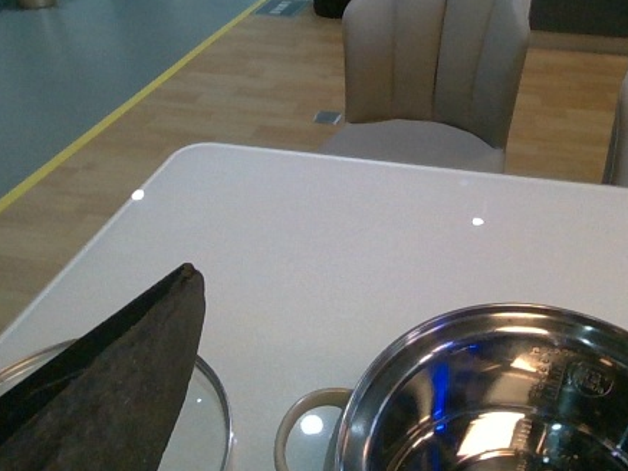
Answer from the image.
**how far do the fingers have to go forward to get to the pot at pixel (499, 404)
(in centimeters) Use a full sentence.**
Looking down the gripper's axis, the fingertips are behind the pot at pixel (499, 404) by 17.6 cm.

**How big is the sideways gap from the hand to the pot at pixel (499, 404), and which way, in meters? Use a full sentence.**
The lateral shift required before the jaws line up with the pot at pixel (499, 404) is 0.068 m right.

